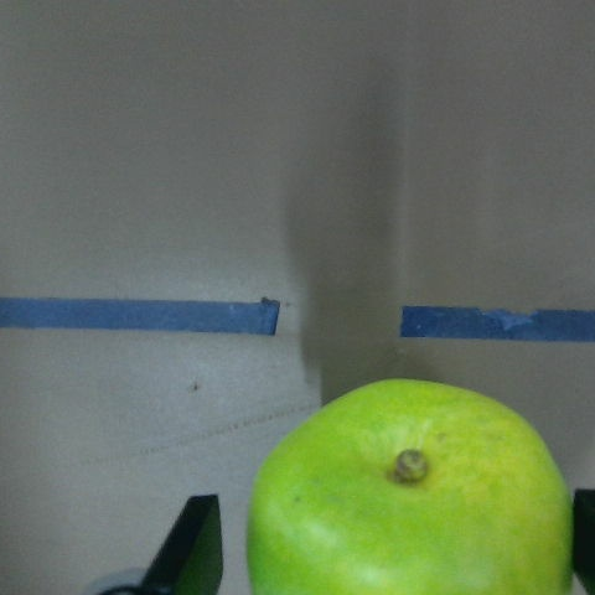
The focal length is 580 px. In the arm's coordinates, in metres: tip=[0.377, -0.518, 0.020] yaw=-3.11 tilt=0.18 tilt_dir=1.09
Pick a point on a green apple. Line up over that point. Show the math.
Green apple: at (414, 489)
Where the gripper would land: (393, 457)
Error right in the picture ~ 0.006 m
Error up in the picture ~ 0.023 m (measured in the arm's xy plane; from this camera angle, the point appears below the landing spot)
Picture right, in the arm's axes = (cos(yaw), sin(yaw)) = (cos(-3.11), sin(-3.11)) = (-1.000, -0.032)
Picture up, in the arm's axes = (-sin(yaw), cos(yaw)) = (0.032, -1.000)
Move = error right * picture right + error up * picture up = 0.006 * (-1.000, -0.032) + 0.023 * (0.032, -1.000) = (-0.005, -0.023) m
New position = tip + move = (0.377, -0.518) + (-0.005, -0.023) = (0.372, -0.541) m
Distance to move = sqrt((-0.005)**2 + (-0.023)**2) = 0.024 m
Lined up already (within 0.02 m)? 0.024 >= 0.02, so no
